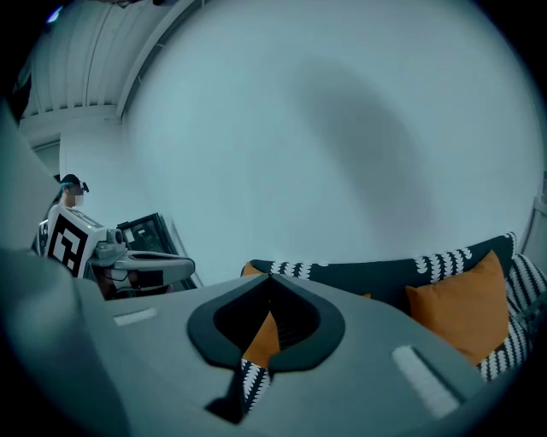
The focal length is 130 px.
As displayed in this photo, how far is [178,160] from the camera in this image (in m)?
0.691

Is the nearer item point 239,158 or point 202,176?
point 239,158

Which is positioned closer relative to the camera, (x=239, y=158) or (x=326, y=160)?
(x=326, y=160)

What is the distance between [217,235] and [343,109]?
0.838m

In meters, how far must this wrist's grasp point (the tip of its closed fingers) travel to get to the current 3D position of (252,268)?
0.478

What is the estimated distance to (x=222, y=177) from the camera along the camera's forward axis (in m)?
0.581

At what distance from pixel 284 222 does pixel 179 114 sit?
3.005 ft

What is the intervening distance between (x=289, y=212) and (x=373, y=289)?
0.439 metres

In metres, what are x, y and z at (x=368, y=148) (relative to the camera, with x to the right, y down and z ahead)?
(0.294, -0.211, 0.321)

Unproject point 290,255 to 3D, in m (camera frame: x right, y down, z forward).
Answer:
(0.074, 0.179, 0.567)

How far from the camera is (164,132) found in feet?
2.234

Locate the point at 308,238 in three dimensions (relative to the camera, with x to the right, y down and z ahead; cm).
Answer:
(14.1, 9.1, 50.4)

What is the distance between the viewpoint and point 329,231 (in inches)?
18.16

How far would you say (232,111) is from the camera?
0.452 meters

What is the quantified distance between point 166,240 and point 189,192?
1.749 feet

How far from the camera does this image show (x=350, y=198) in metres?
0.395

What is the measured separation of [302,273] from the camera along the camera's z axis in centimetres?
50.2

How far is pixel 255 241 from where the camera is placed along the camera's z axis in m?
0.621

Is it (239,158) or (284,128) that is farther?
(239,158)

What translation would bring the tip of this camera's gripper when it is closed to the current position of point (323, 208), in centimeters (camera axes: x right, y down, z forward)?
(18.4, -7.9, 33.9)

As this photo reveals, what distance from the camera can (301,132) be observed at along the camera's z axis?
1.276 ft

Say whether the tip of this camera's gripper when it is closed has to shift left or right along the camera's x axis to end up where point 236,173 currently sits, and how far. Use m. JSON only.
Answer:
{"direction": "left", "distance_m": 0.158}

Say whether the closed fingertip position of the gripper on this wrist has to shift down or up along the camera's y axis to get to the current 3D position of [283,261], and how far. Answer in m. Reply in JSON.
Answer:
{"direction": "down", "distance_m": 0.163}

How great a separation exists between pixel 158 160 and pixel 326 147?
1.218 meters

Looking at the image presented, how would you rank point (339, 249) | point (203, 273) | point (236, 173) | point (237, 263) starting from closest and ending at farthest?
1. point (339, 249)
2. point (236, 173)
3. point (237, 263)
4. point (203, 273)

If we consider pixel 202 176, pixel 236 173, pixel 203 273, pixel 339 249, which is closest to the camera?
pixel 339 249

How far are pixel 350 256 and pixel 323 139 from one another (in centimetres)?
43.9
